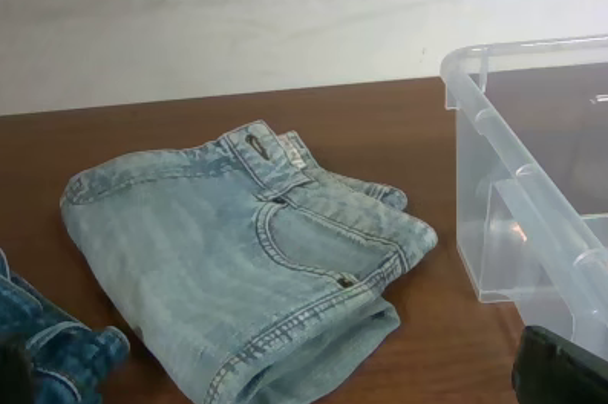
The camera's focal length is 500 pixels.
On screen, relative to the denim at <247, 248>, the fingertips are lower.
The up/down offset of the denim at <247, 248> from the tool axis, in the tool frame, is 11cm down.
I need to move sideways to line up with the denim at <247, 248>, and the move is 2cm to the left.
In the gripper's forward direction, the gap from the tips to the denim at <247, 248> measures 21cm.
